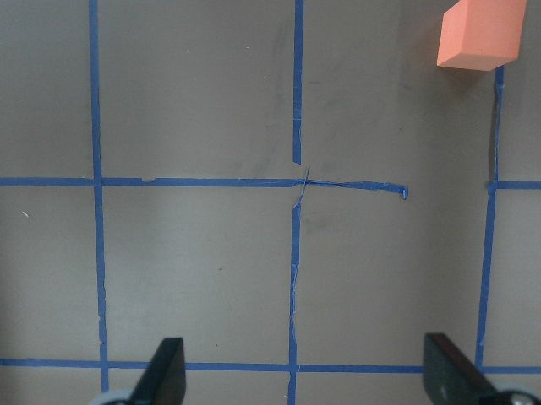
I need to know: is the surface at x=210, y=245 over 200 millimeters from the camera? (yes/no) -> yes
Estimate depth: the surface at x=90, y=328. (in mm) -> 502
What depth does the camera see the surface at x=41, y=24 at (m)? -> 0.462
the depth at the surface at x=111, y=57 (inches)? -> 18.3
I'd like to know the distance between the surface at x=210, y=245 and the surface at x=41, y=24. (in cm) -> 33.1
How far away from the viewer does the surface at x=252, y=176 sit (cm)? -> 47.6
